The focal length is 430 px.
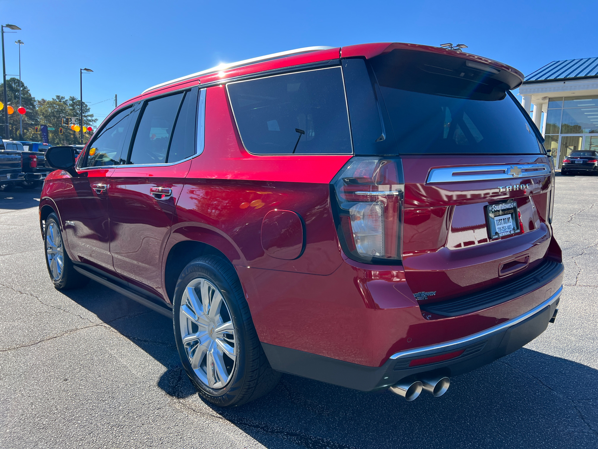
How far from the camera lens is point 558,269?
254 cm

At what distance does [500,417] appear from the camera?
7.97ft

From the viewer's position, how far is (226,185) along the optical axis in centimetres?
235

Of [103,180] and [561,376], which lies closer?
[561,376]

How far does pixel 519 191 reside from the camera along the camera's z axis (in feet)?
7.47

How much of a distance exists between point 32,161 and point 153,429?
1637cm

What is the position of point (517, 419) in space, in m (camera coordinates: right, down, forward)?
(1.22, 1.09, 2.41)

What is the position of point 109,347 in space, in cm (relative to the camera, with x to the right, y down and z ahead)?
(-148, 95, 337)

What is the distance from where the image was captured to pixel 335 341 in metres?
1.90

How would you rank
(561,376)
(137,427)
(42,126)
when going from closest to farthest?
(137,427) < (561,376) < (42,126)

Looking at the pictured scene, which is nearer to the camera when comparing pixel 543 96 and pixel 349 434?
pixel 349 434

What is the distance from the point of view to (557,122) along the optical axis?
96.9 feet

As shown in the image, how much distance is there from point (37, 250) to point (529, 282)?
6.99 meters

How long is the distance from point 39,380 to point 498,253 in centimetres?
293

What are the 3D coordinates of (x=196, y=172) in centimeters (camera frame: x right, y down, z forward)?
(-61, -31, 259)

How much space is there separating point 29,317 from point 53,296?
0.62m

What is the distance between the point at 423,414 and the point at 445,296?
3.02 feet

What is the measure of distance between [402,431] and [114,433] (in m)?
1.54

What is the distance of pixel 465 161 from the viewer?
78.5 inches

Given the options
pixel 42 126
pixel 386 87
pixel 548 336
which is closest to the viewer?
pixel 386 87

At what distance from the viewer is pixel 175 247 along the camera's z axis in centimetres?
281

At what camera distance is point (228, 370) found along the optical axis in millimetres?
2465
